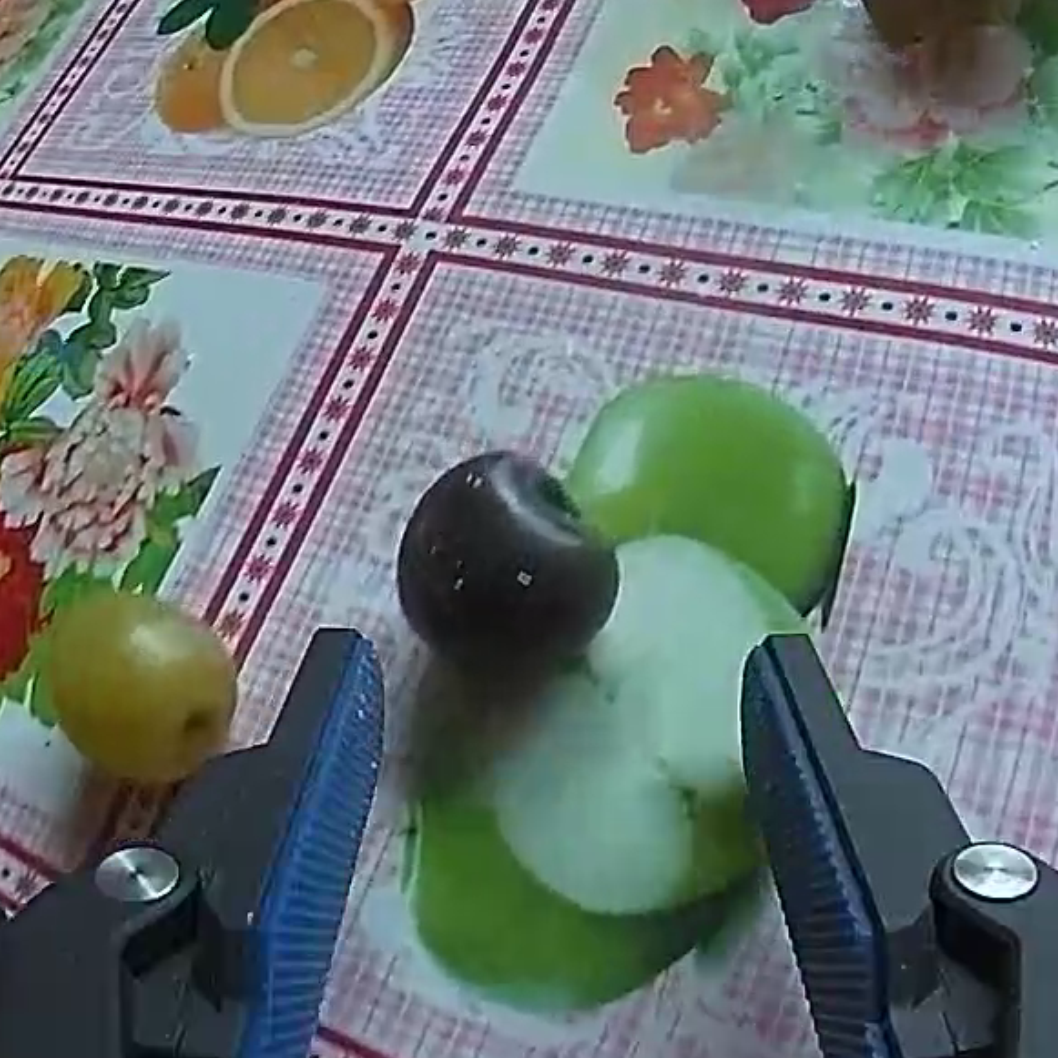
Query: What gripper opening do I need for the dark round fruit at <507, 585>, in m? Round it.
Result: The physical width of the dark round fruit at <507, 585> comes out to 0.03 m.
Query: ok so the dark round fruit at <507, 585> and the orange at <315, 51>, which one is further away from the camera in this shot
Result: For the dark round fruit at <507, 585> versus the orange at <315, 51>, the deeper object is the orange.
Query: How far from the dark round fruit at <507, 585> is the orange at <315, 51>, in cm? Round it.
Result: The distance of the orange at <315, 51> from the dark round fruit at <507, 585> is about 14 cm.
